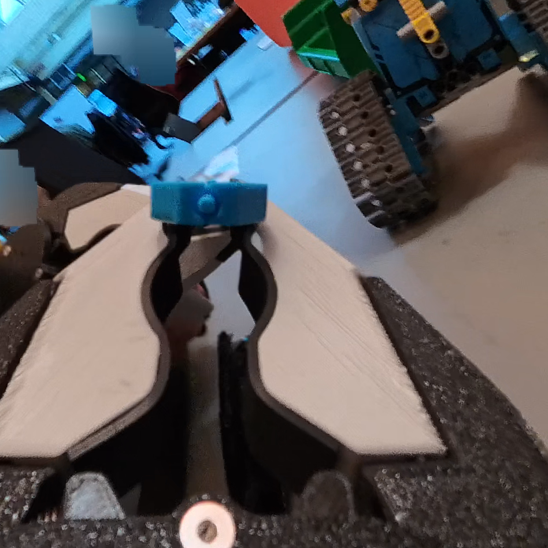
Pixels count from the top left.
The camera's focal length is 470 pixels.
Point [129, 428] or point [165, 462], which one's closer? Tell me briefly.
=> Comparing how far point [165, 462] and point [129, 428] are from the camera, the nearer is point [129, 428].
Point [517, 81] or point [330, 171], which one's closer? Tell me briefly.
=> Comparing how far point [330, 171] and point [517, 81] are from the camera, the nearer is point [517, 81].
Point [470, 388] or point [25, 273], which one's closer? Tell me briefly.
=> Comparing how far point [25, 273] and point [470, 388] are from the camera, the nearer is point [470, 388].
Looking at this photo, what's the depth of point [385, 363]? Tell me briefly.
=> Point [385, 363] lies at roughly 8.1 centimetres from the camera.
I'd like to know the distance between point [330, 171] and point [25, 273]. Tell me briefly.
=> Measured point to point, point [330, 171] and point [25, 273] are 28.8 centimetres apart.
